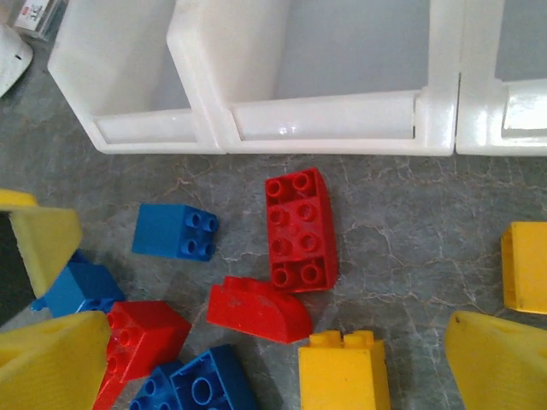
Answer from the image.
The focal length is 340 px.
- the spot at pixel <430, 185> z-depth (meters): 0.167
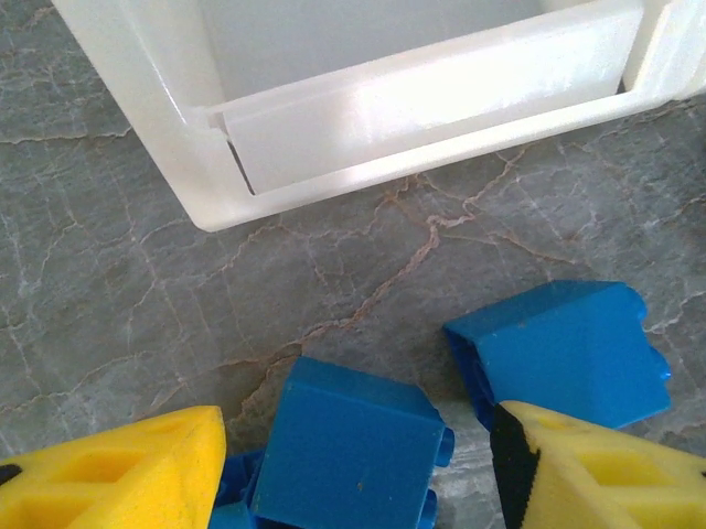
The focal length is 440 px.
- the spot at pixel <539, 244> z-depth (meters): 0.132
